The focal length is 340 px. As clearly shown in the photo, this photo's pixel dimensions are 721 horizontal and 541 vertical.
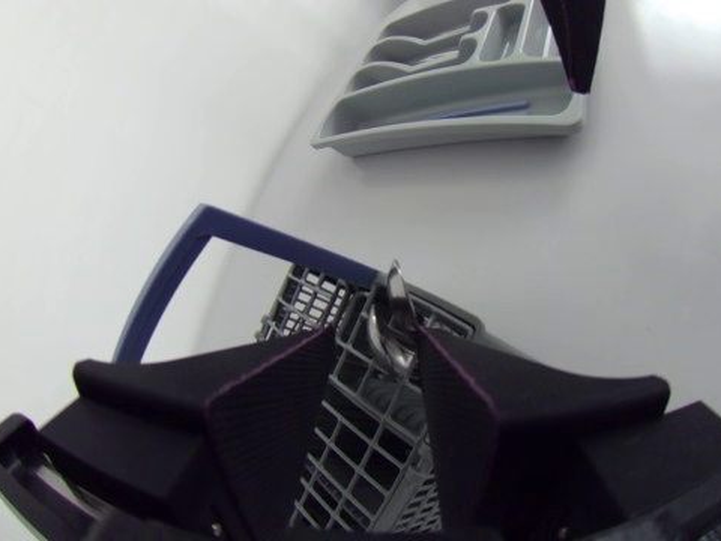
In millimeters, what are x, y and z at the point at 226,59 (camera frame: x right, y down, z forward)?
(-309, -455, 605)

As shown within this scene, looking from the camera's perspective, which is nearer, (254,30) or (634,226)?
(634,226)

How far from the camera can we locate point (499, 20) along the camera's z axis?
30.8 centimetres

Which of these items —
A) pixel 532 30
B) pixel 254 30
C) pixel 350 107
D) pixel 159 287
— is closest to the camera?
pixel 159 287

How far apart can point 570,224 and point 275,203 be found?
51.0 cm

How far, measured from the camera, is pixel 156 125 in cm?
54.5

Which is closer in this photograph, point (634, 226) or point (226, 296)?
point (634, 226)

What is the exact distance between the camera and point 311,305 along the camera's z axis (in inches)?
7.66

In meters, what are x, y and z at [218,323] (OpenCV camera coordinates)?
(-0.267, 0.103, 0.598)

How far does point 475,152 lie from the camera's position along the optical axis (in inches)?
12.23

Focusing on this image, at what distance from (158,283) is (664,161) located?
0.314 m

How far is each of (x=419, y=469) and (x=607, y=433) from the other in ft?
0.307

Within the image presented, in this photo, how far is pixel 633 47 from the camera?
7.95 inches

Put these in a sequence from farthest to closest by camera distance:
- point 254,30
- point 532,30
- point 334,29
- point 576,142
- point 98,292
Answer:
1. point 334,29
2. point 254,30
3. point 98,292
4. point 532,30
5. point 576,142

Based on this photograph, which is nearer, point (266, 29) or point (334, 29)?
point (266, 29)

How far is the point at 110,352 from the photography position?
0.533 meters

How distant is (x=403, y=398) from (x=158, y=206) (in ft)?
2.082

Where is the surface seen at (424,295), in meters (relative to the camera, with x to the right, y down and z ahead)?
(0.026, 0.010, 0.140)

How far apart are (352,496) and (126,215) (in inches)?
25.11

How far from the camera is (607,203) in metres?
0.198

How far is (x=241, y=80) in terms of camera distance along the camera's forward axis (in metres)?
0.641

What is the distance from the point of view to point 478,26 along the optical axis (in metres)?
0.338

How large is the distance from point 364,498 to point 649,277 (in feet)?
0.686
